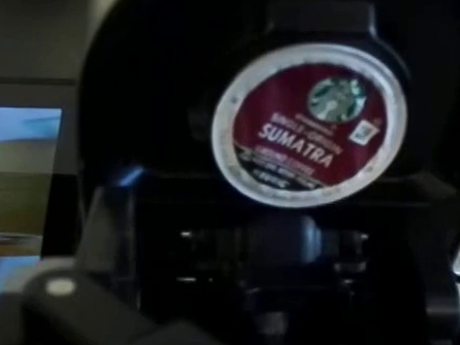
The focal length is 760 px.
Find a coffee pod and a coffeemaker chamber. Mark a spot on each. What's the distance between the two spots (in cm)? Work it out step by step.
Coffee pod: pixel (308, 126), depth ~ 19.7 cm
Coffeemaker chamber: pixel (174, 66), depth ~ 19.5 cm
Difference in the image plane ~ 3.8 cm
Depth difference = 19.7 - 19.5 = 0.2 cm
Total distance = sqrt(difference in the image plane**2 + depth difference**2) = sqrt(3.8**2 + 0.2**2) = 3.8 cm
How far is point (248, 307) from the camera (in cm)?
22.6
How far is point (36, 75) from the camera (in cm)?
30.8
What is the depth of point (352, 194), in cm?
21.1
